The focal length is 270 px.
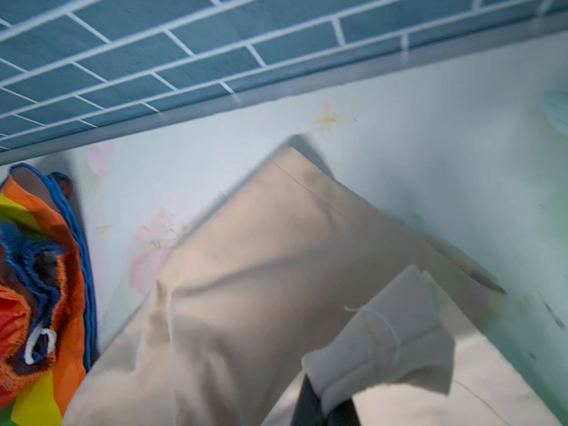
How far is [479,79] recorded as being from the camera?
23.4 centimetres

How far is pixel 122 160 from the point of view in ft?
1.327

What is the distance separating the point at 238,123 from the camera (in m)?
0.337

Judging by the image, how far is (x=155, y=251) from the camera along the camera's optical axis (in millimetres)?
359

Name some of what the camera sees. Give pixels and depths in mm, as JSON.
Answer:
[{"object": "rainbow-striped shorts", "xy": [13, 291], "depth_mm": 367}]

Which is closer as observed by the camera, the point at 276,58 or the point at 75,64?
the point at 276,58

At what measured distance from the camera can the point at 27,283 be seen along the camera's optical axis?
1.217ft

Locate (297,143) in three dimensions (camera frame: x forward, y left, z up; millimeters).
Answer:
(301, -18, 72)

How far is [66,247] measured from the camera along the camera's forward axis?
40.2 cm

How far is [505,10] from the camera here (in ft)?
0.671

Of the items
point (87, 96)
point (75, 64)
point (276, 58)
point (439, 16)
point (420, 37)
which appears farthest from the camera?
point (87, 96)

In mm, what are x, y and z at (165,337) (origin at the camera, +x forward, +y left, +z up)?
(322, 130, -132)

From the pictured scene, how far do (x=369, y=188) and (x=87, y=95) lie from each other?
0.362 meters

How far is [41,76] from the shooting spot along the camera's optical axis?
34.0 centimetres

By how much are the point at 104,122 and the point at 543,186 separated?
534 mm

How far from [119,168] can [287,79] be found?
26.0cm

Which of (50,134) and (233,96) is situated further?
(50,134)

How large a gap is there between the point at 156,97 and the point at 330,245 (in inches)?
11.24
